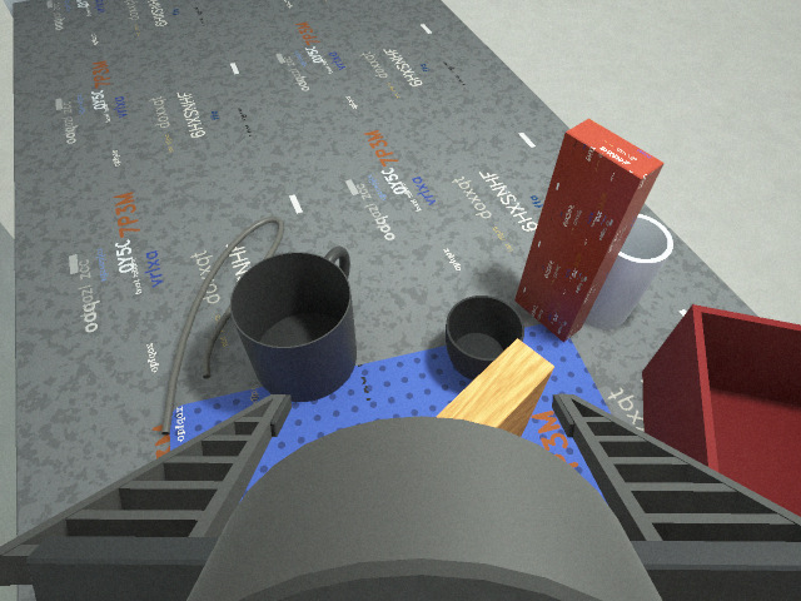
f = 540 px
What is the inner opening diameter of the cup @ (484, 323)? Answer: 2.4 inches.
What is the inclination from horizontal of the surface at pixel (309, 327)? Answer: 0°.
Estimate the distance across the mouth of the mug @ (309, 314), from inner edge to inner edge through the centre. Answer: 3.6 inches.
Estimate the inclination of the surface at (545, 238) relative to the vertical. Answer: 0°.
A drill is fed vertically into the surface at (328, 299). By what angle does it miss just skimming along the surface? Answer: 0°.
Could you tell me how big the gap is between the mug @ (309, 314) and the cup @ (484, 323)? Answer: 3.0 inches.
